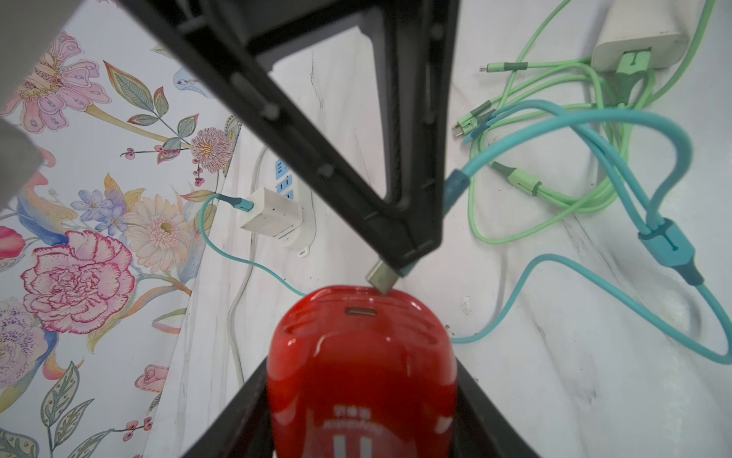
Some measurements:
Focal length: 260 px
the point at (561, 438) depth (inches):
6.4
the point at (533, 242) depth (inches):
7.7
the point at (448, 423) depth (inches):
2.7
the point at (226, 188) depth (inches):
21.2
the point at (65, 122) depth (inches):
15.9
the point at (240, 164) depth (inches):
20.8
